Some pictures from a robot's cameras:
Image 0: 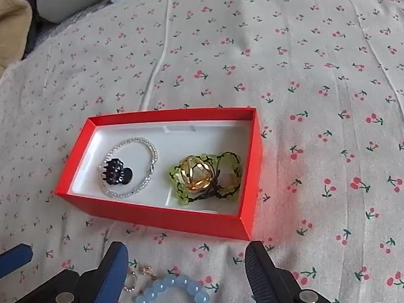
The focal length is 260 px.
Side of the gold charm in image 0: left.
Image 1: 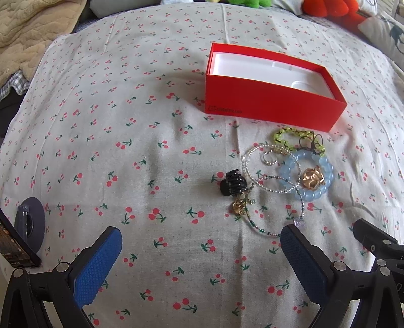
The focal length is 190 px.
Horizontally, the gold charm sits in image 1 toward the right.
